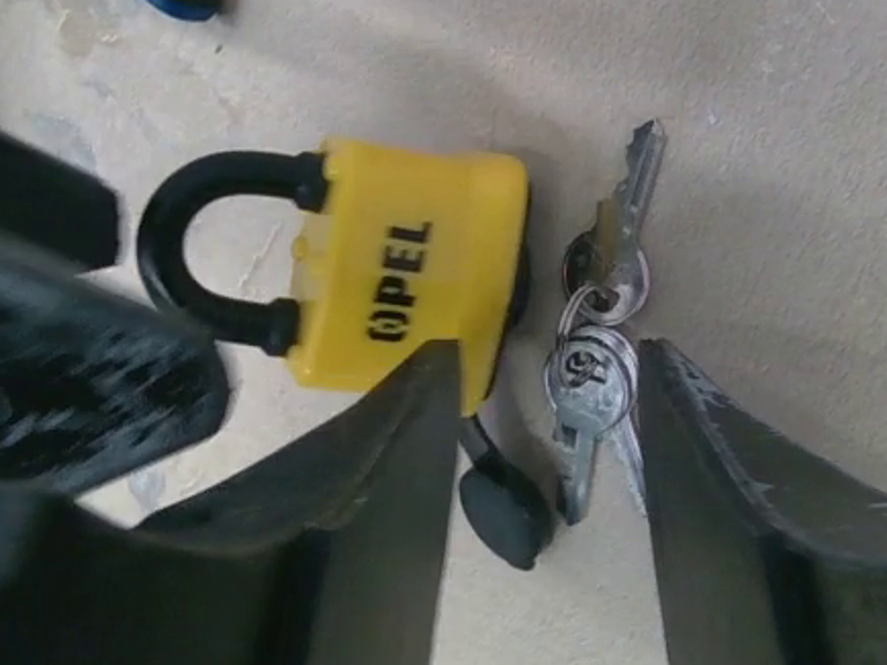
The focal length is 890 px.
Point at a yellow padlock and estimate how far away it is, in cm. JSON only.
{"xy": [399, 271], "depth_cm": 16.7}
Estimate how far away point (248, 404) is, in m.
0.223
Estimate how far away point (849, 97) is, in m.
0.150
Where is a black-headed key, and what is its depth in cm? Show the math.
Position in the image: (501, 506)
Endpoints: (468, 522), (522, 473)
Span in the image = sqrt((522 - 468)^2 + (522 - 473)^2) = 73 px
Real span: about 1.6 cm
Distance = focal length * real span / span in the image = 890 * 1.6 / 73 = 19.5 cm
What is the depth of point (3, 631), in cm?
3.3
